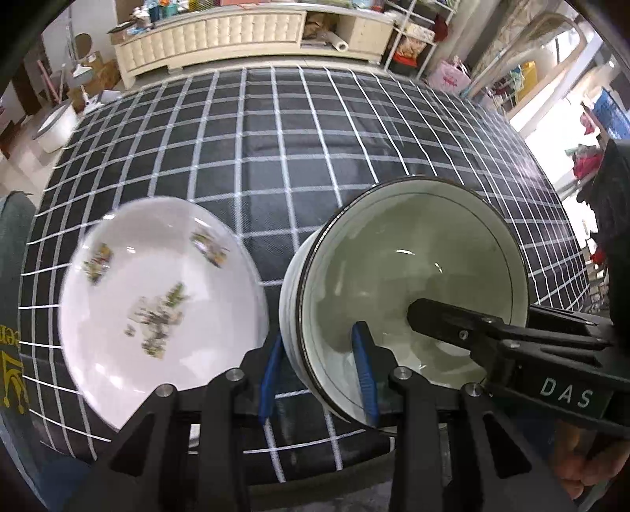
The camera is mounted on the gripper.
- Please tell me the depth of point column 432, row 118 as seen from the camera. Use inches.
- Point column 432, row 118 sits about 12.5 in away.
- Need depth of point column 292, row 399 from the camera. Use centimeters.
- Maybe 14.9 cm.
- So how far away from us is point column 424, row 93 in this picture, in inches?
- Looks like 13.9 in.
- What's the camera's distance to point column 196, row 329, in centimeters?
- Somewhere near 14.7 cm.
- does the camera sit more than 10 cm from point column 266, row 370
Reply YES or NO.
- NO
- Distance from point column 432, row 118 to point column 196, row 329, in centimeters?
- My estimate is 43.4 cm.
